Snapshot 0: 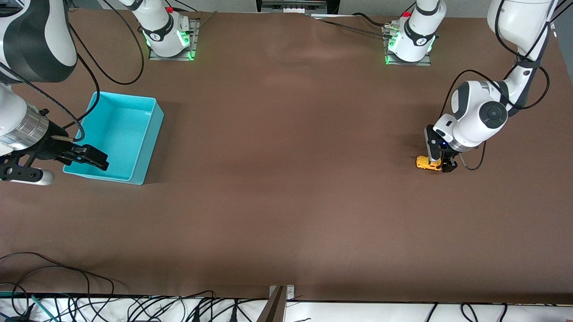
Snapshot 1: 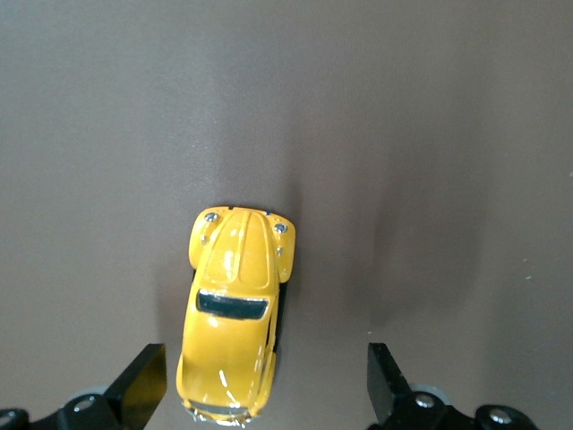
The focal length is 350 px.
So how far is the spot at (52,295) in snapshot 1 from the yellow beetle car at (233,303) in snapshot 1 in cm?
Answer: 9.9 cm
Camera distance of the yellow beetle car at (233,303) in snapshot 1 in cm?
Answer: 14.5 cm
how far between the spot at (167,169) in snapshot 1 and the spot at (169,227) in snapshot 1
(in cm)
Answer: 2.8 cm
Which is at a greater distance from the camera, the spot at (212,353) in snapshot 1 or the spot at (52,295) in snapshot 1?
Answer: the spot at (52,295) in snapshot 1
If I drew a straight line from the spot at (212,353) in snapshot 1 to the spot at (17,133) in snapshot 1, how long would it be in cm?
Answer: 13.5 cm
